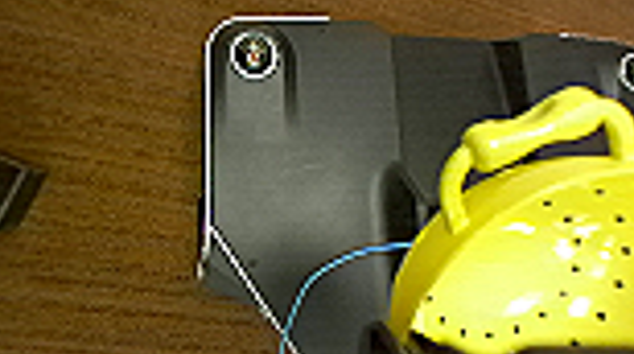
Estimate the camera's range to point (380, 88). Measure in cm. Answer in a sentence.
Point (380, 88) appears at a camera distance of 47.2cm.
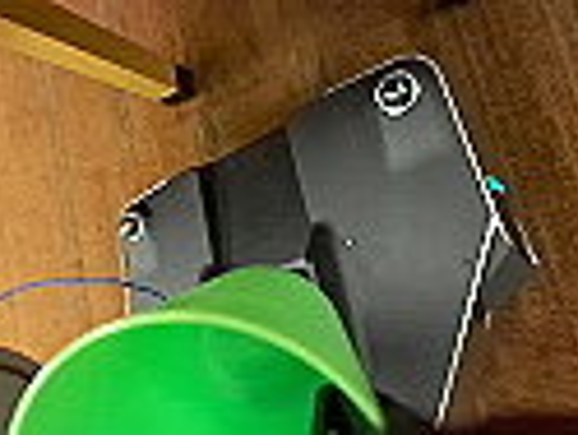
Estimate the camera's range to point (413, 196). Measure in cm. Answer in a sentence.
Point (413, 196) appears at a camera distance of 52.0cm.
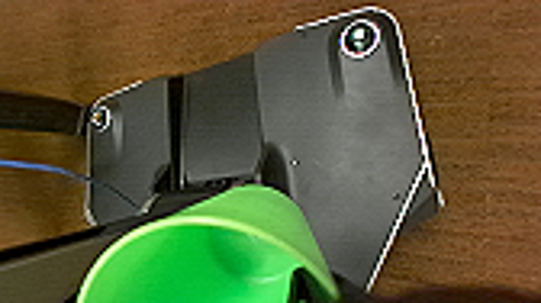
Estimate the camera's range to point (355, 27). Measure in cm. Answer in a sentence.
Point (355, 27) appears at a camera distance of 42.4cm.
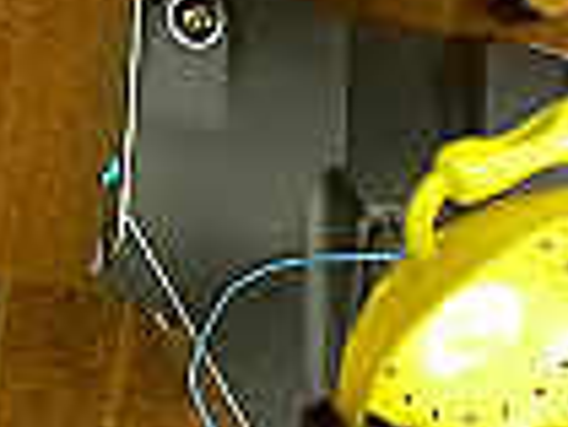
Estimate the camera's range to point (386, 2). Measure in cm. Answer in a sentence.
Point (386, 2) appears at a camera distance of 89.0cm.
